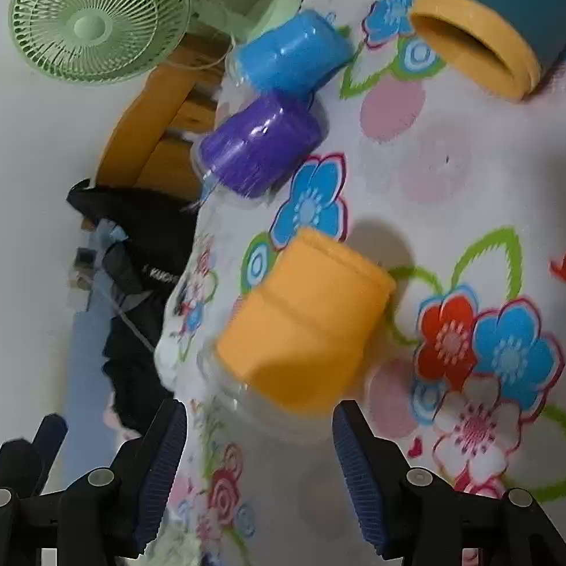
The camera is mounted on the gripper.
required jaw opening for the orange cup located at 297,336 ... 5.6 cm.
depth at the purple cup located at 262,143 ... 22.3 cm.
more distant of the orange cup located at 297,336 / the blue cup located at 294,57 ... The blue cup.
